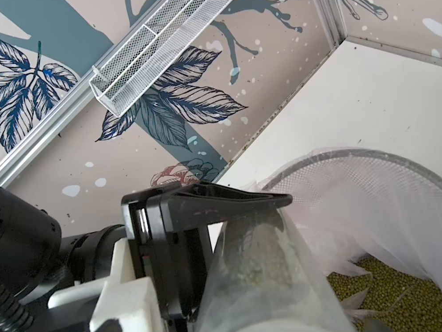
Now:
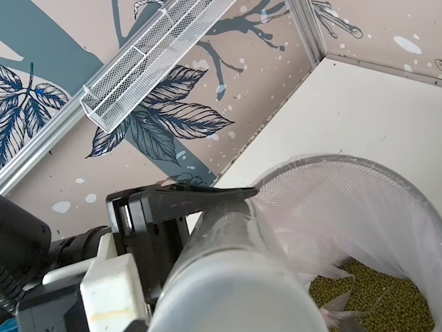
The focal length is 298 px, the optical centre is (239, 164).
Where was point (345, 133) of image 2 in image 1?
[365, 122]
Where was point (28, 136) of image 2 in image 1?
[37, 118]
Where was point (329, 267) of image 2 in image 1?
[345, 264]
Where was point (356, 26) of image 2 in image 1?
[381, 6]
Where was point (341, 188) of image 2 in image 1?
[366, 185]
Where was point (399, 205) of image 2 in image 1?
[433, 207]
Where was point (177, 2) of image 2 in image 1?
out of view
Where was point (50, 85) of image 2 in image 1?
[58, 65]
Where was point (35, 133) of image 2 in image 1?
[43, 114]
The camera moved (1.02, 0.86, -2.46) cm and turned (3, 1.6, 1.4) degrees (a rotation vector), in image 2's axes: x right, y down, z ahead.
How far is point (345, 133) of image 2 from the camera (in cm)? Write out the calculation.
Same point in image 1: (365, 122)
Lens distortion: small
With the camera's turn undone = (365, 122) rotated by (-3, -1.6, -1.4) degrees = (354, 135)
Parallax in x = 354 - 345 = 9 px, too small to triangulate
Depth by eye: about 67.5 cm
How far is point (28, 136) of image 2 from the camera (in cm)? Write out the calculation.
Same point in image 1: (37, 118)
Lens distortion: small
With the camera's turn undone = (37, 118) rotated by (-3, -1.6, -1.4) degrees = (25, 138)
Parallax in x = 25 - 28 = -3 px, too small to triangulate
Depth by eye: about 58.8 cm
